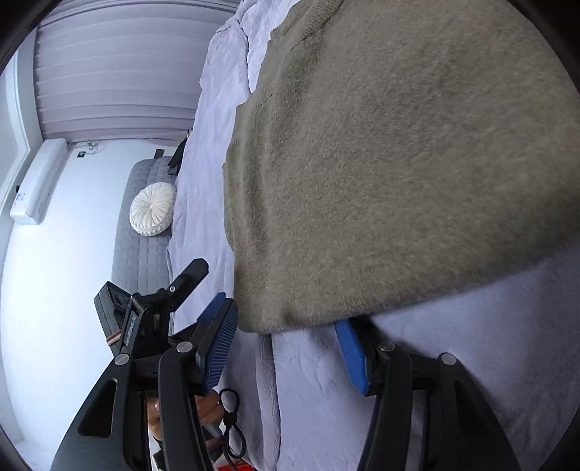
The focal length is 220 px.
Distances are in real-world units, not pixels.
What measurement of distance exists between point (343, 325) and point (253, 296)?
0.098m

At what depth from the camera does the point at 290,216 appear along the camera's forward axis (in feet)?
0.473

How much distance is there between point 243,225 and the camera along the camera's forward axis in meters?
0.200

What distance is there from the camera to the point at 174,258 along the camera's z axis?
1.040 meters

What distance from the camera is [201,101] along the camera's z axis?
849 mm

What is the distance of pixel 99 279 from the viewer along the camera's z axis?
1134 mm

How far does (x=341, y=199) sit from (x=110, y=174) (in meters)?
2.156

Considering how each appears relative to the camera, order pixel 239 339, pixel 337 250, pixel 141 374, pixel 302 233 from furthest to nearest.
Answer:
pixel 239 339 > pixel 302 233 > pixel 337 250 > pixel 141 374

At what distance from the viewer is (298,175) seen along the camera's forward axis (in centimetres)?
13.7

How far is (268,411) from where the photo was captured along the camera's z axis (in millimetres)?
172

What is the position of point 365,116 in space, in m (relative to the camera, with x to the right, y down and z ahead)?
(0.041, -0.067, 0.093)

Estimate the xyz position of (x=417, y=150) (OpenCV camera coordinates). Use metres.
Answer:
(0.053, -0.039, 0.072)

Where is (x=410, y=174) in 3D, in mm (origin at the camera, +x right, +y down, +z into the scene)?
(50, -29, 76)

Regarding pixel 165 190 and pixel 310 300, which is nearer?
pixel 310 300

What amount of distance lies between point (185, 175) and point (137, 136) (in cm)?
134.4

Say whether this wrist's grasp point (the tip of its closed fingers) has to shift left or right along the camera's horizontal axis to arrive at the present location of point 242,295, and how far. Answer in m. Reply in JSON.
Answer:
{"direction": "left", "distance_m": 0.039}

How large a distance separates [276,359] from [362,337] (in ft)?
0.361

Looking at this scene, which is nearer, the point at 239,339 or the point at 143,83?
the point at 239,339

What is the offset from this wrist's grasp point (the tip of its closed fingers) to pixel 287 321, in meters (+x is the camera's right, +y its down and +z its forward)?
(0.001, 0.011, 0.010)

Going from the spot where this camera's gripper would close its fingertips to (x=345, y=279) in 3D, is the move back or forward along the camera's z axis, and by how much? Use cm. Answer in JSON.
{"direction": "back", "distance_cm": 2.7}

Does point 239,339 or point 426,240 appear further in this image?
point 239,339

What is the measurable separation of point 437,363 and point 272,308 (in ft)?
0.376

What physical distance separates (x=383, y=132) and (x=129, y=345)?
0.795ft

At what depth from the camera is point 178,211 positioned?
1084 millimetres

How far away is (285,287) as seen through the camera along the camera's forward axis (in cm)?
14.3

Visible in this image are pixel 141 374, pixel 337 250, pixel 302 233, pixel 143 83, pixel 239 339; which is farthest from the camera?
pixel 143 83

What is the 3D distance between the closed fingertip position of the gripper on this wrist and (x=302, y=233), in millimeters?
46
